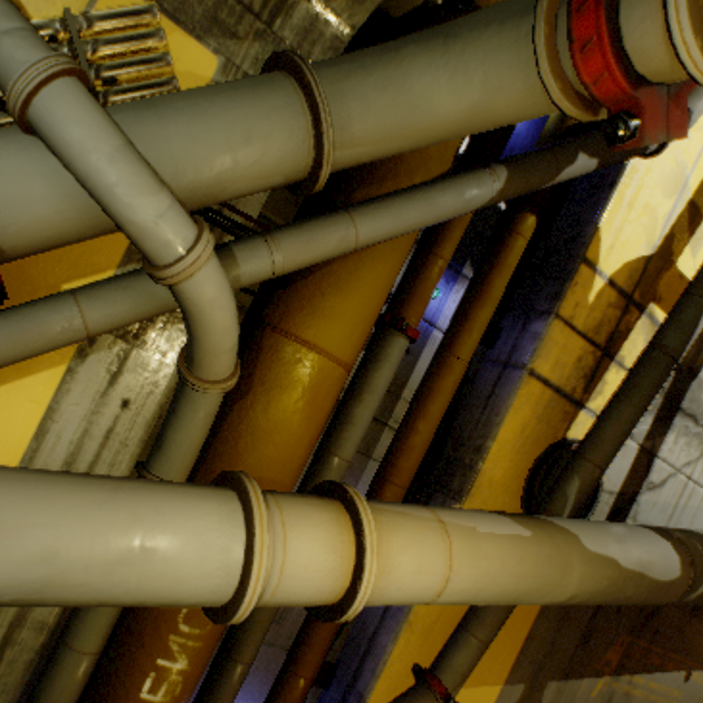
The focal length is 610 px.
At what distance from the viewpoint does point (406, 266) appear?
15.2 feet

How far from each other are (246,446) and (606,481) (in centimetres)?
346

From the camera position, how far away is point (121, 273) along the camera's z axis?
2.87 m

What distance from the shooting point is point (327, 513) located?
2.70 m

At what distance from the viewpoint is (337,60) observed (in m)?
2.93

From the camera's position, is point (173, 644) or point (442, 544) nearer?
point (442, 544)

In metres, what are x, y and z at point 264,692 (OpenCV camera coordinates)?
(-0.68, 2.61, 4.50)

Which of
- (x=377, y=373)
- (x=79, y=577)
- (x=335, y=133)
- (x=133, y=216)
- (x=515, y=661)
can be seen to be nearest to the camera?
(x=79, y=577)

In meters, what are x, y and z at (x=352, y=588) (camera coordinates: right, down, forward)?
(-0.01, 1.04, 2.64)

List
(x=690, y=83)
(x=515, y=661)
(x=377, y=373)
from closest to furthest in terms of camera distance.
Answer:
1. (x=690, y=83)
2. (x=377, y=373)
3. (x=515, y=661)

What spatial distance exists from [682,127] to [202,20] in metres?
2.28

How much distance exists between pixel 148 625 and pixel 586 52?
3371 millimetres

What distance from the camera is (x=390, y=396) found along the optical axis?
474 cm

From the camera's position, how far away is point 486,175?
151 inches

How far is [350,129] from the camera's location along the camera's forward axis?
2904 millimetres

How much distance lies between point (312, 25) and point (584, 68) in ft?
5.53

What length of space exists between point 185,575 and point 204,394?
1005 mm

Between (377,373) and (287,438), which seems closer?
(287,438)

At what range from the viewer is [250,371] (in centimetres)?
349

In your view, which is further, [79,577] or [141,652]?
[141,652]

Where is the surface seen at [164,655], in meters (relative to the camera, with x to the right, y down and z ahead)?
(-1.07, 1.73, 3.27)

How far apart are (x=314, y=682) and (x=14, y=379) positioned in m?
3.25

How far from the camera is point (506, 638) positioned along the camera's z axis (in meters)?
5.13
